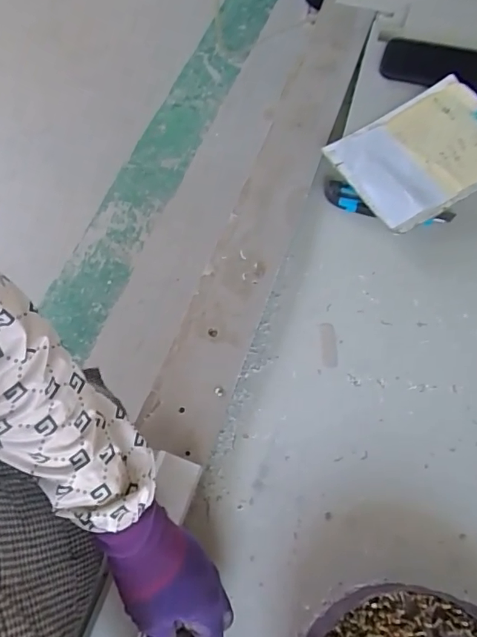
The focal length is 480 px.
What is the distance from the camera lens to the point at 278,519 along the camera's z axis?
50.1 cm

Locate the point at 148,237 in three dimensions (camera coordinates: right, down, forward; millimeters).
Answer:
(-289, -259, 1516)

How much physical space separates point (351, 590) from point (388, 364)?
23.2 cm

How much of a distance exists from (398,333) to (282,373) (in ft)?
0.478

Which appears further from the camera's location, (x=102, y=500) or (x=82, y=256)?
(x=82, y=256)

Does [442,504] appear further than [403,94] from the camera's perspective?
No

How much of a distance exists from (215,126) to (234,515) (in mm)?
1360

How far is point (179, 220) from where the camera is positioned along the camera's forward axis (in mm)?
1497

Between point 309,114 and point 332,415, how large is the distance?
42.1 cm

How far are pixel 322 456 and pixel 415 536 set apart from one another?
0.114 m

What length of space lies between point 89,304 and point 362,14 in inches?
41.32

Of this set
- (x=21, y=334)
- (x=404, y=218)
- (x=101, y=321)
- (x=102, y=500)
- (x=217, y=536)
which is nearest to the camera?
(x=21, y=334)

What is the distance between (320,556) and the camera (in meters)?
0.487

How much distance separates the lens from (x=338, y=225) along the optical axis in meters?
0.625

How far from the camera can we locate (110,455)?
1.172 feet

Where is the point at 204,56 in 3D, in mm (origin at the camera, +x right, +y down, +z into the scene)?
(-126, -964, 1720)

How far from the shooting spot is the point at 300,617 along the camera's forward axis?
468mm

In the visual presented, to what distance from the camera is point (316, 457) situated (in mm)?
523

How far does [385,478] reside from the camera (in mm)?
514

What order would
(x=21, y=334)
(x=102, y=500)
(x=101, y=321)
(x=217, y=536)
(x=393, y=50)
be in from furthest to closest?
(x=101, y=321) > (x=393, y=50) > (x=217, y=536) > (x=102, y=500) > (x=21, y=334)

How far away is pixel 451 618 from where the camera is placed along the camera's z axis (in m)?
0.460

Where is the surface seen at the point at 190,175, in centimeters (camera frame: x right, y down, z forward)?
(-15.6, -46.8, 154.5)

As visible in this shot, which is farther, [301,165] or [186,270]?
[186,270]
